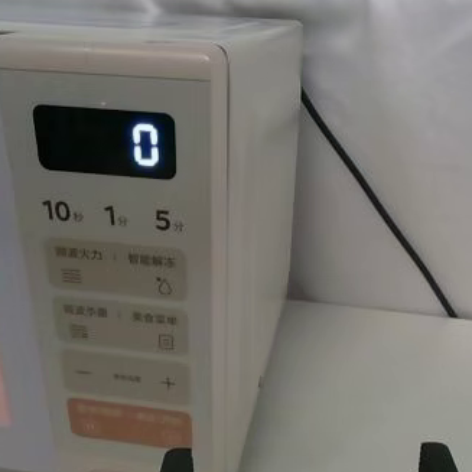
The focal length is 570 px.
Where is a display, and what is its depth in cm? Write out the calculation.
Position in the image: (80, 140)
Endpoints: (36, 137), (175, 147)
Size in pixels = √((175 - 36)² + (147 - 137)²) = 139 px
Real size ≈ 5.3 cm
Distance from the camera = focal length · real size / size in pixels = 570 · 5.3 / 139 = 21.7 cm
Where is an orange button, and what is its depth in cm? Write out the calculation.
Position in the image: (95, 419)
Endpoints: (69, 416), (190, 432)
Size in pixels = √((190 - 69)² + (432 - 416)²) = 122 px
Real size ≈ 5.9 cm
Distance from the camera = focal length · real size / size in pixels = 570 · 5.9 / 122 = 27.6 cm
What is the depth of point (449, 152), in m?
0.48
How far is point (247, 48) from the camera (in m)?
0.23
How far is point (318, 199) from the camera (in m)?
0.52
